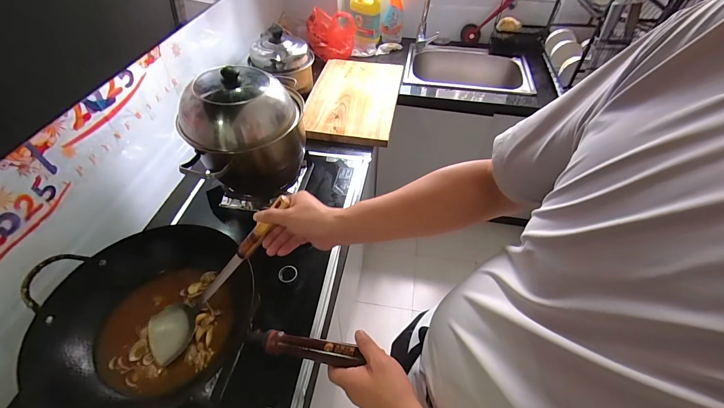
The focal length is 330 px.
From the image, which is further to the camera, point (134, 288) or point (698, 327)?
point (134, 288)

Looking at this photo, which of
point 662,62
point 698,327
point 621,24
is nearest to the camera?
point 698,327

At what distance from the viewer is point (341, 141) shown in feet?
3.602

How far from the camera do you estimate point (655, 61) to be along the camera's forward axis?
0.238 m

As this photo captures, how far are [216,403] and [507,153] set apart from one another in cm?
63.4

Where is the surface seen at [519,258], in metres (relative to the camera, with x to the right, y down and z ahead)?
(0.150, 0.052, 0.311)

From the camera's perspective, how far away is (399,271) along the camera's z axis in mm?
1609

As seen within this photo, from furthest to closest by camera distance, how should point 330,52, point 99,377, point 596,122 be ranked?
point 330,52 > point 99,377 > point 596,122

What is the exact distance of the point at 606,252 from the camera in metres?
0.213

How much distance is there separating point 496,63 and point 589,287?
1.649 m

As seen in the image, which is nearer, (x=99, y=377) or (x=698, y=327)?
(x=698, y=327)

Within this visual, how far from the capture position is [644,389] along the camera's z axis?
17.7 cm

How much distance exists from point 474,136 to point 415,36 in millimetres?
682

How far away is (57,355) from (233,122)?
19.30 inches

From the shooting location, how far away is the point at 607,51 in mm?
1055

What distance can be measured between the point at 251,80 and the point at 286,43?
50.1 cm

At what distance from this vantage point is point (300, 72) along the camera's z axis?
114.5cm

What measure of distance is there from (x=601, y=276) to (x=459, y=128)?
4.099ft

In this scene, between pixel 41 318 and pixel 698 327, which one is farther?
pixel 41 318

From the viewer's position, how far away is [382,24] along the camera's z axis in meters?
1.547

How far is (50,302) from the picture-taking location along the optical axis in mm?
542

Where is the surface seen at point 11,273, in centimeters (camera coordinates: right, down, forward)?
(-60.0, 11.8, 55.8)

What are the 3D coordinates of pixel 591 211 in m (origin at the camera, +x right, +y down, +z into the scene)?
(0.164, 0.006, 0.233)
